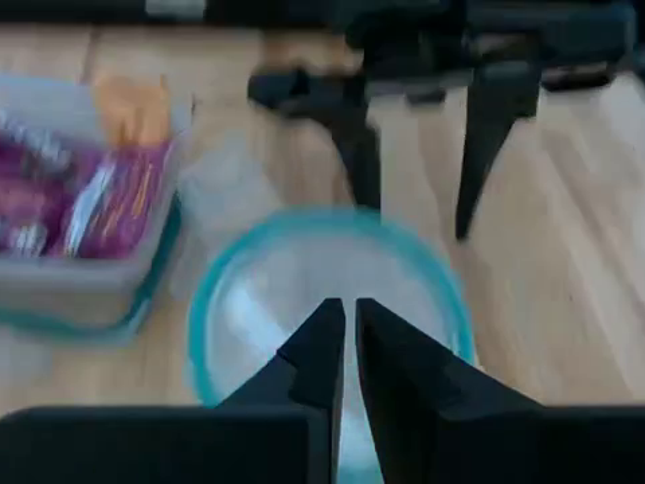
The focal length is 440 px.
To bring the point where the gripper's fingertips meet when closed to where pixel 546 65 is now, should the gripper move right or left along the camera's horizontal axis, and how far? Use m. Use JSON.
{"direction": "right", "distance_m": 0.092}

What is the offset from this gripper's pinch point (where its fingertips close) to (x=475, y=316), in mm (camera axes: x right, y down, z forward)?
(95, 31, 187)

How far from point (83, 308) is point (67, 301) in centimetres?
1.1

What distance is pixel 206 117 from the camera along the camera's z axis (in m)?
0.360

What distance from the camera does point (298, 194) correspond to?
0.330 m

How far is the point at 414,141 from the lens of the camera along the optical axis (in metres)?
0.379

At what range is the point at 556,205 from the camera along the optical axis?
0.363m

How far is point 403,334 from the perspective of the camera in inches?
3.28

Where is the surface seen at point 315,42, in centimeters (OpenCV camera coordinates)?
(-0.8, -20.0, 43.7)

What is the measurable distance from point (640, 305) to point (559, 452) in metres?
0.357

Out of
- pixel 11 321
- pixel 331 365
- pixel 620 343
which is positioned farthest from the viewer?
pixel 620 343

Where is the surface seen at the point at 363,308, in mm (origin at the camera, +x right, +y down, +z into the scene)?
(9, 15, 99)

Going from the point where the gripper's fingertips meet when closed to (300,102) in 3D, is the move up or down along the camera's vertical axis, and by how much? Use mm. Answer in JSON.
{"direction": "up", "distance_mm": 96}

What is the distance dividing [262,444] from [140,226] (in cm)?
22.5

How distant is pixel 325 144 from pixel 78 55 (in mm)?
233

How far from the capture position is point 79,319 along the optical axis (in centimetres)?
25.3

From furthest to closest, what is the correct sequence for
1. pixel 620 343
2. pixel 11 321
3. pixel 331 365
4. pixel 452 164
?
pixel 452 164
pixel 620 343
pixel 11 321
pixel 331 365

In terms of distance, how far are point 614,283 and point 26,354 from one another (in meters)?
0.398

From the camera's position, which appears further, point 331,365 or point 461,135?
point 461,135

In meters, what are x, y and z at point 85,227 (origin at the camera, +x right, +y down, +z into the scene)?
(-0.128, -0.008, 0.231)

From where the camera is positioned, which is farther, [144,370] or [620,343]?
[620,343]

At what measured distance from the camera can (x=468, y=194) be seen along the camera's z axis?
0.246 metres

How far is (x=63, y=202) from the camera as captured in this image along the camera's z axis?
24.1 cm

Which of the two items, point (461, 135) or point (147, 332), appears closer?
point (147, 332)

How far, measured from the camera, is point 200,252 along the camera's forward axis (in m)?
0.291

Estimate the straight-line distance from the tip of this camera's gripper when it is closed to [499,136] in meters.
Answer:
0.156

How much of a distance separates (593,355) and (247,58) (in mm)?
373
